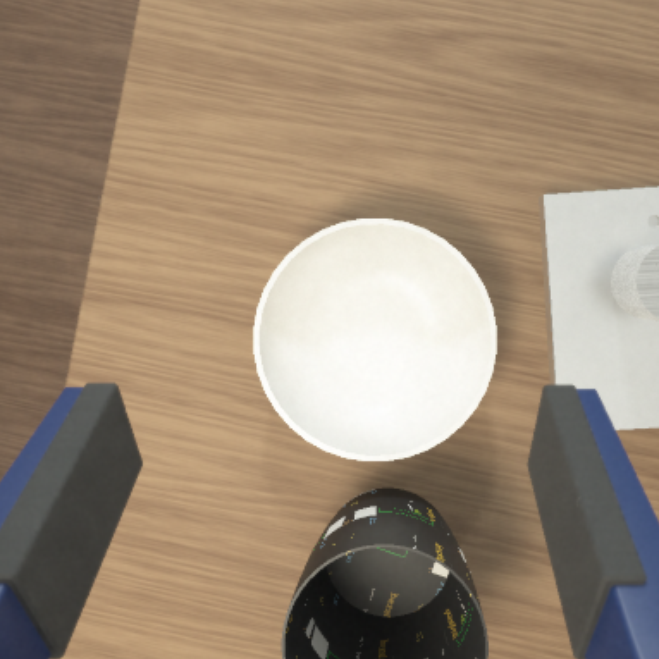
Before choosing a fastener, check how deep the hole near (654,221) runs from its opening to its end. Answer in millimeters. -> 3
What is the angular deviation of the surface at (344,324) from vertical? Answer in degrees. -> 90
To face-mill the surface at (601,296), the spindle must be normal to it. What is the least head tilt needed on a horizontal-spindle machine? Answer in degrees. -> 90
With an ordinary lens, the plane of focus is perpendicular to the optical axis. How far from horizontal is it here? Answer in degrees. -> 8
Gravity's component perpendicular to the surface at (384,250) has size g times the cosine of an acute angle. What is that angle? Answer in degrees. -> 45
